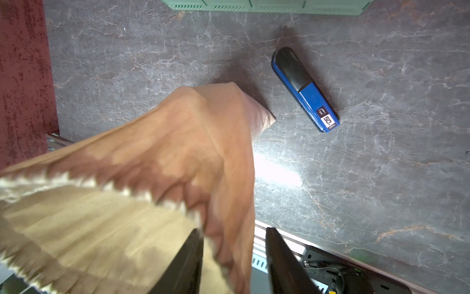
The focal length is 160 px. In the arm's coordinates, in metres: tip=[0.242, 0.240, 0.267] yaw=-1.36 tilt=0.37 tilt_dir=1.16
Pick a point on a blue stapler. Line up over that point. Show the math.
Blue stapler: at (304, 88)
Spot straight below the gripper: (249, 194)
Offset right in the image: about 0.049 m
Offset up in the image: about 0.086 m
Image right, in the arm's axes = (cos(yaw), sin(yaw)) = (cos(-1.36), sin(-1.36)) = (0.209, -0.978)
Image up, in the arm's axes = (-sin(yaw), cos(yaw)) = (0.978, 0.209)
Move = offset right * image right + offset up * image up = 0.049 * (0.209, -0.978) + 0.086 * (0.978, 0.209) = (0.094, -0.030) m
Target = tip + move = (0.242, 0.240) + (0.094, -0.030) = (0.336, 0.210) m
Distance to move = sqrt(0.094^2 + (-0.030)^2) = 0.099 m
Lined up already (within 0.02 m)? 0.099 >= 0.02, so no
